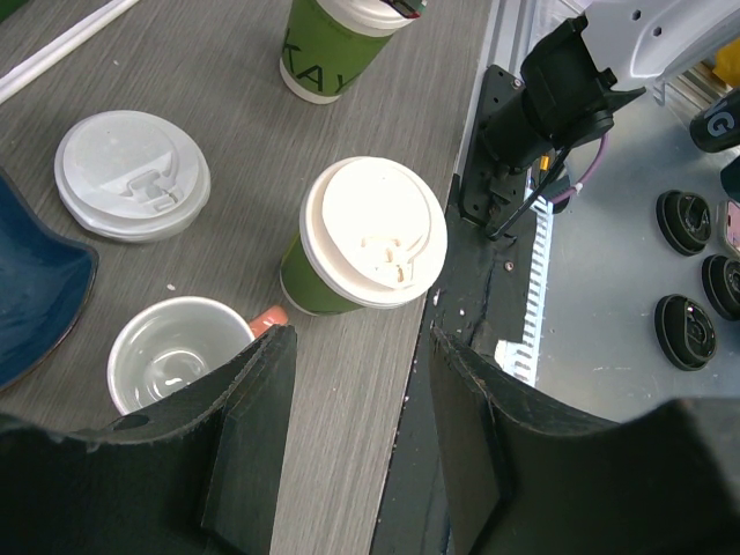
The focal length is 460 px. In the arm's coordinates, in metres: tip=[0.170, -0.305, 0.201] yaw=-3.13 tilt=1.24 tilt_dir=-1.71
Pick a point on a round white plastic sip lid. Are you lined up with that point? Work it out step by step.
Round white plastic sip lid: pixel (132, 172)
Going straight down, the gripper lands at: (254, 387)
Gap right in the picture ~ -0.093 m
Gap up in the picture ~ 0.125 m
Picture right, in the arm's axes = (cos(yaw), sin(yaw)) = (cos(-3.13), sin(-3.13)) = (-1.000, -0.012)
Picture up, in the arm's axes = (-sin(yaw), cos(yaw)) = (0.012, -1.000)
Move = gap right * picture right + gap up * picture up = -0.093 * (-1.000, -0.012) + 0.125 * (0.012, -1.000) = (0.095, -0.124) m
Target = tip + move = (0.170, -0.305) + (0.095, -0.124) = (0.265, -0.429) m
Distance to move = sqrt(0.095**2 + (-0.124)**2) = 0.156 m
Lined up (within 0.02 m)? 0.156 >= 0.02, so no
